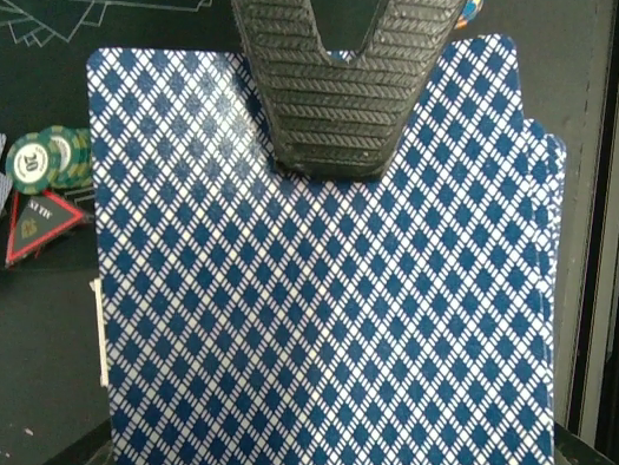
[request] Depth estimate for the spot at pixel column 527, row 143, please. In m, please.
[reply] Estimated at 0.065 m.
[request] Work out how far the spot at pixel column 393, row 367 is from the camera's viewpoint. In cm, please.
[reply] 6.5 cm from the camera.
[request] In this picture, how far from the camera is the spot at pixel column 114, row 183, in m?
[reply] The camera is 0.065 m from the spot at pixel column 114, row 183.
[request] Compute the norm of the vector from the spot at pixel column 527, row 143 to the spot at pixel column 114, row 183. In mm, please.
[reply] Somewhere around 58 mm.
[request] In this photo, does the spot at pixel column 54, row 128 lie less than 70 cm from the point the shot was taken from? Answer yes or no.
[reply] yes
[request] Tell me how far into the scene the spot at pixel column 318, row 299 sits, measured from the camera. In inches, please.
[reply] 2.6 in, roughly.
